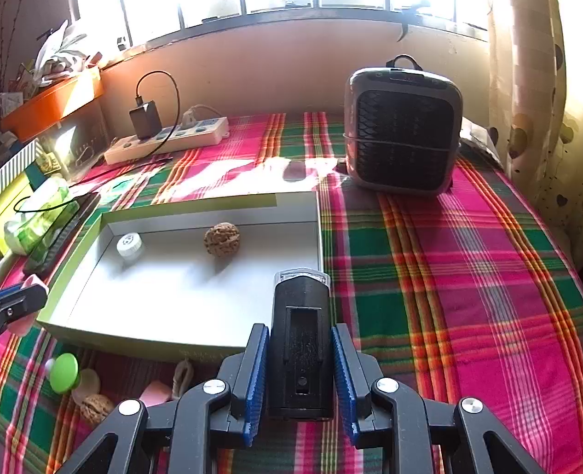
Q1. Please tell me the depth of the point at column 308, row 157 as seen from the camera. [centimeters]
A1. About 37.6 centimeters

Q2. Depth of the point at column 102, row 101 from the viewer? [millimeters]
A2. About 530 millimeters

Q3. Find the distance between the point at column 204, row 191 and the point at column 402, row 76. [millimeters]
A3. About 255 millimeters

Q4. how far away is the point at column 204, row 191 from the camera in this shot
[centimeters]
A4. About 33.3 centimeters

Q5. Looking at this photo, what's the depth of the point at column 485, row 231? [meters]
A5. About 0.246 meters

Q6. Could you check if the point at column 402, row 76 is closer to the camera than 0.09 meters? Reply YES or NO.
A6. NO

